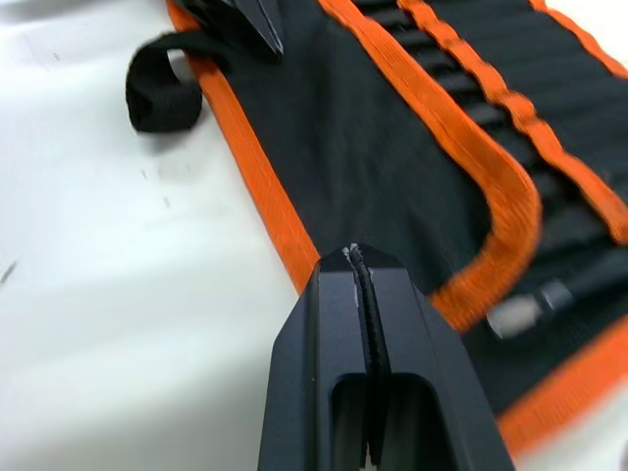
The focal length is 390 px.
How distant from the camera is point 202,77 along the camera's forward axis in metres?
0.145

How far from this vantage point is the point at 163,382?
96 mm

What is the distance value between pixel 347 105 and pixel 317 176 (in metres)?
0.031

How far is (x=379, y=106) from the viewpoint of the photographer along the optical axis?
134mm

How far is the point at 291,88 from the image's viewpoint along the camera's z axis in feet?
0.464

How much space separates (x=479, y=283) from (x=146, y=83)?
12.0 cm

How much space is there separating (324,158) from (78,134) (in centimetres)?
8.6

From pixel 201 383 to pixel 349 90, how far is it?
10.5 centimetres

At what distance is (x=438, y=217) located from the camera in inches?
4.40

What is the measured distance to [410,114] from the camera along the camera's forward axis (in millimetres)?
132

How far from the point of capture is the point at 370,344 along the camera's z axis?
0.063 metres

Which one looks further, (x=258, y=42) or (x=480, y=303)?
(x=258, y=42)

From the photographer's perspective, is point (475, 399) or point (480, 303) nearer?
point (475, 399)

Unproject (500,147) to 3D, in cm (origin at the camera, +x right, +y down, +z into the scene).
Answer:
(5.8, -2.8, 12.1)

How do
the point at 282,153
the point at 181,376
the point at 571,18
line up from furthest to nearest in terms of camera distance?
1. the point at 571,18
2. the point at 282,153
3. the point at 181,376

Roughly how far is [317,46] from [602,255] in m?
0.118

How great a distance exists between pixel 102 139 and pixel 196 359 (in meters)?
0.086

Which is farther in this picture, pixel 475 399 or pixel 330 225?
pixel 330 225

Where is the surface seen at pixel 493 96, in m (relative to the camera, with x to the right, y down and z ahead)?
(0.064, -0.050, 0.137)

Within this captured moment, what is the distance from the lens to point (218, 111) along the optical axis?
13.8 cm

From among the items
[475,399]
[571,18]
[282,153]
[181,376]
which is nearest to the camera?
[475,399]

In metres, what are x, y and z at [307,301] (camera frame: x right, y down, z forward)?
(-0.001, 0.012, 0.073)

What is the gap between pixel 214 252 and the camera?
0.114 meters
